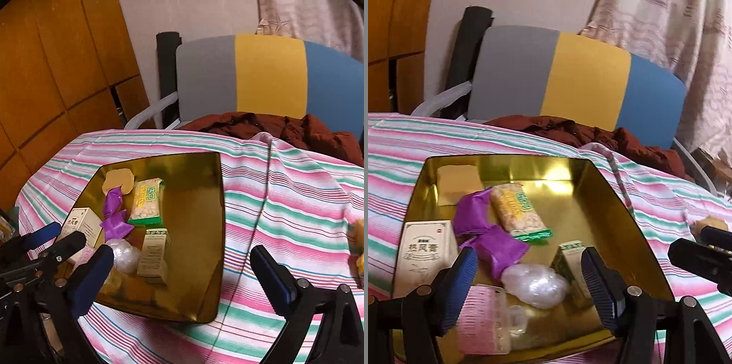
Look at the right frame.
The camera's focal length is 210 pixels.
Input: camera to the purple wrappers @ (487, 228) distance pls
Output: 21.3 cm
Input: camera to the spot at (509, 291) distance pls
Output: 16.6 cm
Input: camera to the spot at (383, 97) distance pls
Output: 76.0 cm
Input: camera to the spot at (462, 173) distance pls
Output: 27.7 cm
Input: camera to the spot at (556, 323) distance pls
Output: 17.8 cm
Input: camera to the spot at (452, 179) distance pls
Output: 26.2 cm
